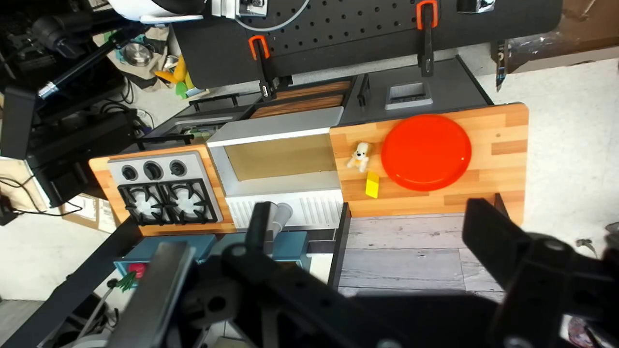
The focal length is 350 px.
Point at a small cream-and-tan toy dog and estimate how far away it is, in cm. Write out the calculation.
Pixel: (360, 158)
Endpoints: (356, 167), (365, 142)
Size in the image = sqrt((365 - 356)**2 + (167 - 142)**2) = 27 px
True size ~ 6.0 cm
Depth = focal length * true size / size in the image = 350 * 6.0 / 27 = 77.8 cm
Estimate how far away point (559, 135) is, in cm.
125.3
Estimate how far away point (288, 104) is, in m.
1.128
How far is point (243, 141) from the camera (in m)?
0.907
